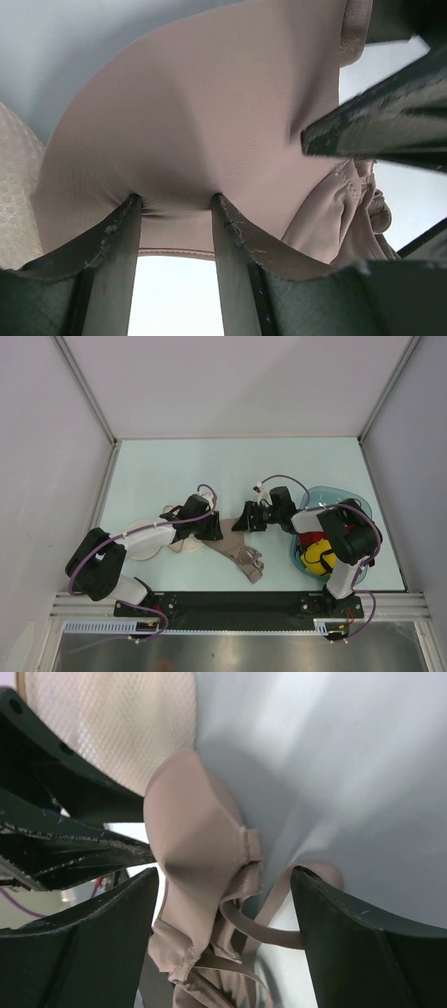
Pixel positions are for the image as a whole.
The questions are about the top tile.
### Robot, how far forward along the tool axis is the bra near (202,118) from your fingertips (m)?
0.016

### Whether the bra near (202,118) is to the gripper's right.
Yes

